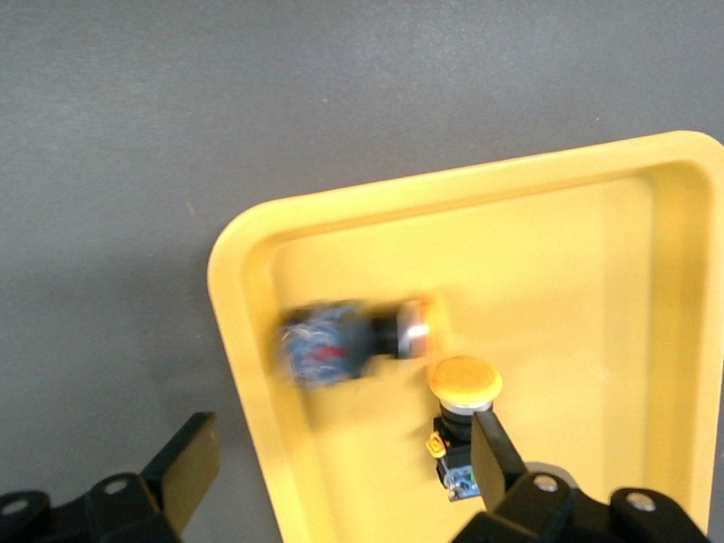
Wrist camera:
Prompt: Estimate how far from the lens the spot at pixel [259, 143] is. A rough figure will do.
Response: about 215 millimetres

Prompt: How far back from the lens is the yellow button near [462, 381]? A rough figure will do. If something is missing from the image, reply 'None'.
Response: about 234 millimetres

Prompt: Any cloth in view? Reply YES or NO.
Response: NO

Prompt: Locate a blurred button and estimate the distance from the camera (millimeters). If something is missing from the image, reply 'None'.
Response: [345, 338], 222 millimetres

